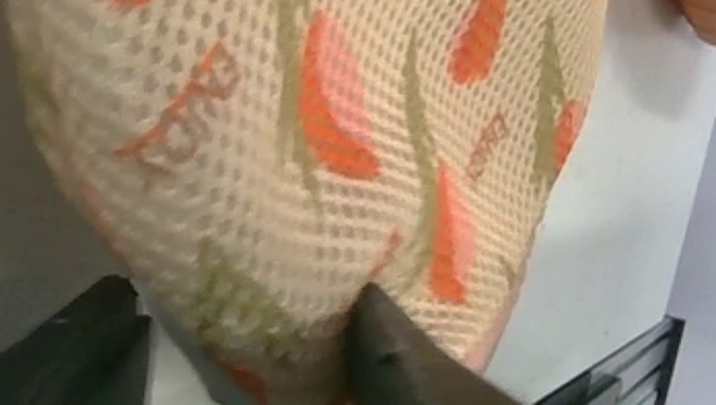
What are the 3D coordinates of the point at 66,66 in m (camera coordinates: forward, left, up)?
(0.097, 0.033, 0.015)

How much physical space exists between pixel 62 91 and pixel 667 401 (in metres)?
0.785

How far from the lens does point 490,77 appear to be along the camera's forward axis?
0.575 ft

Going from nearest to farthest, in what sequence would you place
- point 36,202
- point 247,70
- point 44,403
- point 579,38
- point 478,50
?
point 44,403, point 247,70, point 36,202, point 478,50, point 579,38

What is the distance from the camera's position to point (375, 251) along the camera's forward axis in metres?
0.145

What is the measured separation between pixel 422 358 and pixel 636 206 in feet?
1.523

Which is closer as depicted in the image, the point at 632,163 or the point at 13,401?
the point at 13,401

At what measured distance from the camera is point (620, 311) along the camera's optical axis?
1.903 feet

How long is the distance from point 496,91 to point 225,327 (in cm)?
8.1

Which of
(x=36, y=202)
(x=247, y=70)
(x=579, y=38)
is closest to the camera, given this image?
(x=247, y=70)

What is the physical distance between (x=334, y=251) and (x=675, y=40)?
1.454 ft

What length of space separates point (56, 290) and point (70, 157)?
0.187ft

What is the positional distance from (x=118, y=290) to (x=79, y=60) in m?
0.045

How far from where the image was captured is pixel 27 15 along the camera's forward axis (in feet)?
0.308

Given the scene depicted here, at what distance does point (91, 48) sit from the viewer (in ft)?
0.315

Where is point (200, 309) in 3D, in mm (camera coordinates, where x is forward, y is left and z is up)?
(122, 22, -15)

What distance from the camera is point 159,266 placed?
115 mm

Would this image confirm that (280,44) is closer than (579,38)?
Yes

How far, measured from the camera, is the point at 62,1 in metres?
0.092

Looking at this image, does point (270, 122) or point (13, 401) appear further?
point (270, 122)

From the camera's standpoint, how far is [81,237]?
156mm

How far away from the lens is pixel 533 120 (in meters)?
0.195

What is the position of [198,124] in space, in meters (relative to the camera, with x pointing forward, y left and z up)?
(0.108, 0.020, 0.010)
